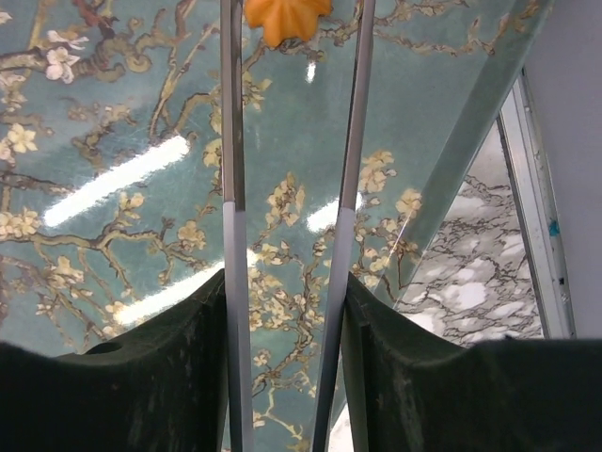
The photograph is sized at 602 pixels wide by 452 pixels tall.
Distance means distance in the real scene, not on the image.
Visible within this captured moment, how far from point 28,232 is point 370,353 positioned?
0.225 metres

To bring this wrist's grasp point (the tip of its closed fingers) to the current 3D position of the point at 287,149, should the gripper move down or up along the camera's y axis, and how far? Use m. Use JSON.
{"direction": "up", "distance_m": 0.063}

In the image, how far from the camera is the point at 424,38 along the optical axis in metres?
0.186

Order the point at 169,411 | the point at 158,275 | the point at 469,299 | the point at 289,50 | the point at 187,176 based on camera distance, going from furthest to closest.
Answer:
the point at 469,299
the point at 158,275
the point at 187,176
the point at 289,50
the point at 169,411

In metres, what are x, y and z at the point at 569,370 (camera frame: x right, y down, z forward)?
(0.023, 0.012, 0.031)

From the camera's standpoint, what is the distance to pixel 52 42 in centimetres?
17.8

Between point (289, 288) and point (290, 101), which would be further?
point (289, 288)

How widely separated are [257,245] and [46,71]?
0.141m

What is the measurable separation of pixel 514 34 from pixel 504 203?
0.096 metres

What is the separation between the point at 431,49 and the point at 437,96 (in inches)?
0.94

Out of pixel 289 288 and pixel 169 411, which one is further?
pixel 289 288

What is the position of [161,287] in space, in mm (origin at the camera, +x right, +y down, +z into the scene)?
(-90, 37, 232)

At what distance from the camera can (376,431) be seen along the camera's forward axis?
0.239 ft

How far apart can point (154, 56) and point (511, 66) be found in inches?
7.09

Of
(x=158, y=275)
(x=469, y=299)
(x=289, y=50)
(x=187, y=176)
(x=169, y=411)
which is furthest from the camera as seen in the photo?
(x=469, y=299)

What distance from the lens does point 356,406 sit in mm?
97

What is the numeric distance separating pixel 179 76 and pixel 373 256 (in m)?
0.151

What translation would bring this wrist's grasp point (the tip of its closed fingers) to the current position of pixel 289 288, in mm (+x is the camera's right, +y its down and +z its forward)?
(-4, 19, 89)

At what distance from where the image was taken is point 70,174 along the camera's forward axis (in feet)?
0.664

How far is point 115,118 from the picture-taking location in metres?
0.192

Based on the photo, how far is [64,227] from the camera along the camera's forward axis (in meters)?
0.214

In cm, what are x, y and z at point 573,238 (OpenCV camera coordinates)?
(17.6, 0.7, 23.8)

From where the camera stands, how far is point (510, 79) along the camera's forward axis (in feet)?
0.614

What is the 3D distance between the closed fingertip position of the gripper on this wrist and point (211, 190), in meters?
0.087

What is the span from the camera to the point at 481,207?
22.9 cm

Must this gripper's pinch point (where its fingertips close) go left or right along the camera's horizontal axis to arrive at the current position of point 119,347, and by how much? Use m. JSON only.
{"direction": "left", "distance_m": 0.030}

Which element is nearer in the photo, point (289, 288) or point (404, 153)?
point (404, 153)
